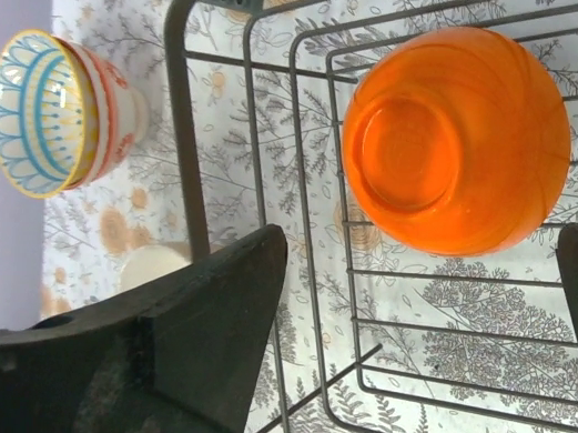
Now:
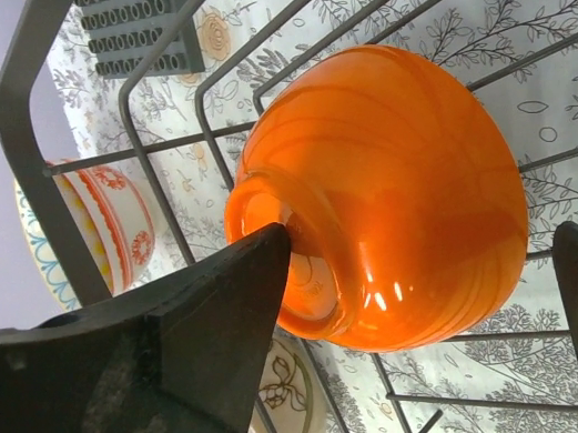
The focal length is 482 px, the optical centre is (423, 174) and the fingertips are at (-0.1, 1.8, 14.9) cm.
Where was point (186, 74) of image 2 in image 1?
[239, 12]
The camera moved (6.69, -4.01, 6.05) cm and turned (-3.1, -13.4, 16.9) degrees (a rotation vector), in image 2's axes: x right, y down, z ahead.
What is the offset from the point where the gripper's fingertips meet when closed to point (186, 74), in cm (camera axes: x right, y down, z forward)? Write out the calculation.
Same point in image 1: (239, 12)
Lens distortion: small
With the camera's turn undone = (239, 12) rotated by (3.1, 13.4, -16.9) degrees = (316, 37)
Shift in x = 316 - 186 = 130 px
Pixels from centre = 316 - 423 = -107 px
Depth = (focal length · move right - pixels from centre · move ahead) / shift = (482 · 6.69 - (-107) · 6.05) / 130 = (3224.58 - (-647.35)) / 130 = 3871.93 / 130 = 29.8 cm
Right of the camera = (x - centre x) · depth / focal length = (186 - 423) · 29.8 / 482 = -14.7 cm
Down from the camera = (y - centre y) · depth / focal length = (74 - 174) · 29.8 / 482 = -6.2 cm
Offset = (right, down, depth) - fingertips = (-14.7, -6.2, 29.8) - (-0.1, 1.8, 14.9) = (-14.6, -8.0, 14.9) cm
Between the fingers? no
